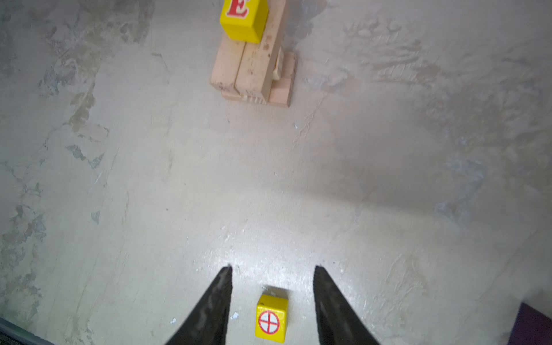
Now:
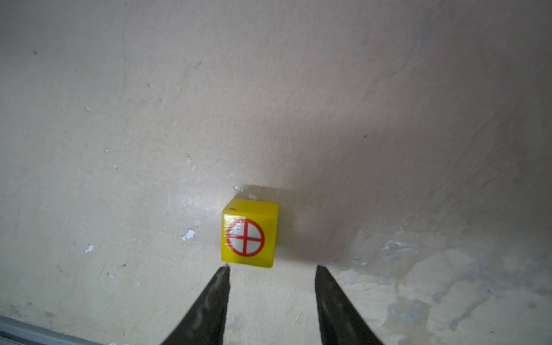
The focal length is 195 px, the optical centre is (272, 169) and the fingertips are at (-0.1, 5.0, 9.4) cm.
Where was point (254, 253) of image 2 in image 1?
[273, 332]
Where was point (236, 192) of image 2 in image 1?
[263, 290]
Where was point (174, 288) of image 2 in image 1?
out of view
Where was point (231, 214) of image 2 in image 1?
[261, 307]
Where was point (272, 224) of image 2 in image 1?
[284, 315]
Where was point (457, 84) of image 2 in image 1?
[378, 238]
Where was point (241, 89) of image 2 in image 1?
[268, 233]
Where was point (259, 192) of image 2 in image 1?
[276, 291]
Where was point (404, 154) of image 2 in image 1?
[357, 274]
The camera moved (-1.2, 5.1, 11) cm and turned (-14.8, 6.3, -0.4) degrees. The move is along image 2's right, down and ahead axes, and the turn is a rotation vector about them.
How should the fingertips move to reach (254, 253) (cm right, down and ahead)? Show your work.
Match in image 1: (273, 332)
Lens distortion: small
Corrected for the turn = (273, 332) rotated by (14.8, -6.3, 0.4) degrees = (252, 261)
Parallax in y = 261 − 253 = 8 px, too small to triangulate
Estimated depth ≈ 10.5 cm
Right of the camera ≈ -1.0 cm
Down from the camera ≈ 4.2 cm
From the fingertips = (right, down, depth) − fingertips = (-1.0, 4.2, 10.5) − (-0.1, 5.0, 9.4) = (-0.9, -0.8, 1.1) cm
Between the fingers? maybe
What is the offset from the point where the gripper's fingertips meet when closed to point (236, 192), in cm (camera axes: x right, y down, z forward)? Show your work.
Match in image 1: (263, 290)
Lens distortion: small, but non-square pixels can throw off triangulation
Estimated depth ≈ 12.1 cm
Right of the camera = (x − centre x) × depth ÷ focal length = (236 − 272) × 12.1 ÷ 195 = -2.2 cm
Down from the camera = (y − centre y) × depth ÷ focal length = (192 − 169) × 12.1 ÷ 195 = 1.4 cm
From the fingertips = (right, down, depth) − fingertips = (-2.2, 1.4, 12.1) − (-0.1, 5.0, 9.4) = (-2.1, -3.6, 2.7) cm
Between the fingers? no
